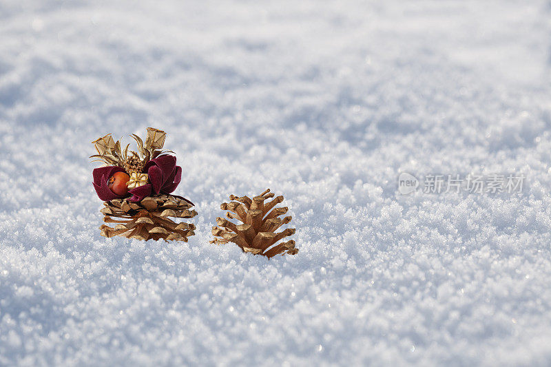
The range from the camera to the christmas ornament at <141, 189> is 480 mm.
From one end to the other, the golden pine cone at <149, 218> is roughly 54 mm.
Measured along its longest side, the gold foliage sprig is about 45 mm.
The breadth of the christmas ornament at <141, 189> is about 53 mm.
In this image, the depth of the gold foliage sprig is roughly 498 mm.
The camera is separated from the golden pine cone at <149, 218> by 485 mm.
